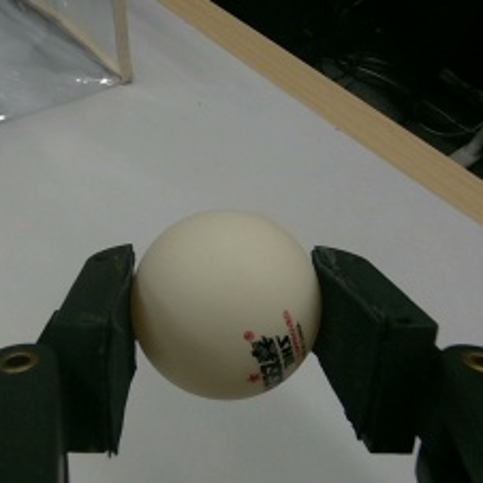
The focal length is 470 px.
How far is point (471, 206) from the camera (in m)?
0.389
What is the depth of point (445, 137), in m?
1.526
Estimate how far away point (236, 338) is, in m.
0.080
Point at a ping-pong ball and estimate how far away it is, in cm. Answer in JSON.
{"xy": [227, 304], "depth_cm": 8.0}
